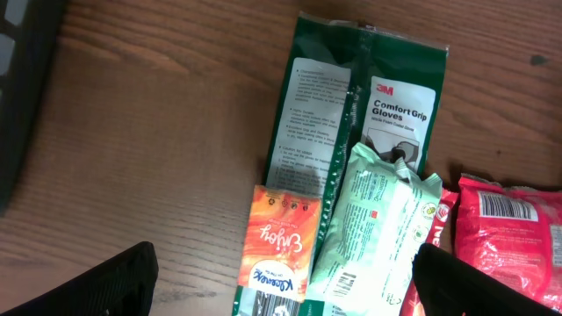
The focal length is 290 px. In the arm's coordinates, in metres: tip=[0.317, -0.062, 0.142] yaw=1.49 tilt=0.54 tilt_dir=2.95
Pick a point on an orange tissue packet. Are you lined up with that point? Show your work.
Orange tissue packet: pixel (284, 220)
Going straight down, the gripper lands at: (271, 218)
Gap right in the image ~ 0.009 m
Gap up in the image ~ -0.001 m
Image right, in the arm's axes = (cos(yaw), sin(yaw)) = (cos(1.49), sin(1.49)) = (0.081, 0.997)
Image up, in the arm's axes = (-sin(yaw), cos(yaw)) = (-0.997, 0.081)
Move = gap right * image right + gap up * image up = 0.009 * (0.081, 0.997) + (-0.001) * (-0.997, 0.081) = (0.002, 0.009) m
Goal = tip + move = (0.317, -0.062) + (0.002, 0.009) = (0.319, -0.053) m
Distance to move = sqrt(0.002**2 + 0.009**2) = 0.009 m
Lined up (within 0.02 m)? 0.009 < 0.02, so yes
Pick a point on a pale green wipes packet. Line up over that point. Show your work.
Pale green wipes packet: pixel (389, 201)
Going straight down, the gripper lands at: (271, 218)
Gap right in the image ~ 0.088 m
Gap up in the image ~ 0.012 m
Image right, in the arm's axes = (cos(yaw), sin(yaw)) = (cos(1.49), sin(1.49)) = (0.081, 0.997)
Image up, in the arm's axes = (-sin(yaw), cos(yaw)) = (-0.997, 0.081)
Move = gap right * image right + gap up * image up = 0.088 * (0.081, 0.997) + 0.012 * (-0.997, 0.081) = (-0.005, 0.089) m
Goal = tip + move = (0.317, -0.062) + (-0.005, 0.089) = (0.312, 0.027) m
Distance to move = sqrt((-0.005)**2 + 0.089**2) = 0.089 m
Lined up already (within 0.02 m)? 0.089 >= 0.02, so no
